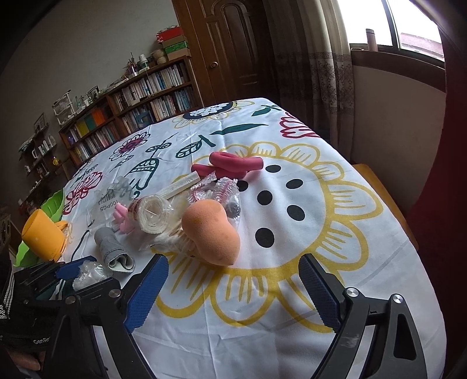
* **the orange teardrop makeup sponge span across (centimeters):** 3.0
* **true length of the orange teardrop makeup sponge (centimeters):** 5.6
